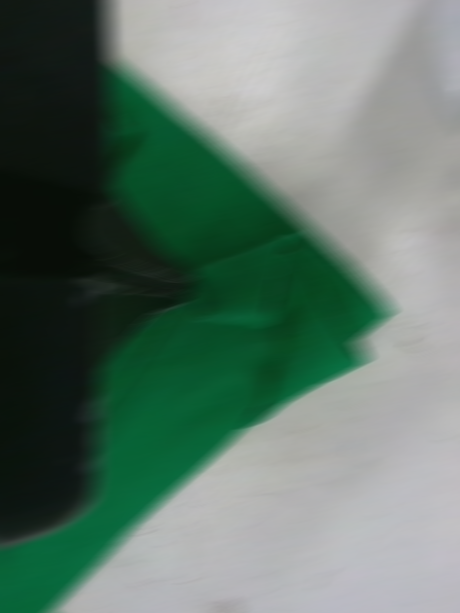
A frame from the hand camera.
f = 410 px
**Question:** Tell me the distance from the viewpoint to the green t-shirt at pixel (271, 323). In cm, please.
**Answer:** 19.4

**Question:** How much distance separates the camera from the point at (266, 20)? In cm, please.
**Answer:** 17.3

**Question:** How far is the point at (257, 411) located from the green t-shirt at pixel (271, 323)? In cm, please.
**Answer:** 4.8

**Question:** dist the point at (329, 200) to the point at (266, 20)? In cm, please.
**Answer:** 8.3

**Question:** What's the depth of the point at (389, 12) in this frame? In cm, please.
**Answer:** 16.2

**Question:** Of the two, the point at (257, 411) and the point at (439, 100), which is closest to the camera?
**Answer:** point at (439, 100)

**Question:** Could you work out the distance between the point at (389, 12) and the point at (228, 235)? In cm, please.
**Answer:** 11.2

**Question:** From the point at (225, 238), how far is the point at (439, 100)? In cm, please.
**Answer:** 10.7

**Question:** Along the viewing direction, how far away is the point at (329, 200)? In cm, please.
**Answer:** 18.2

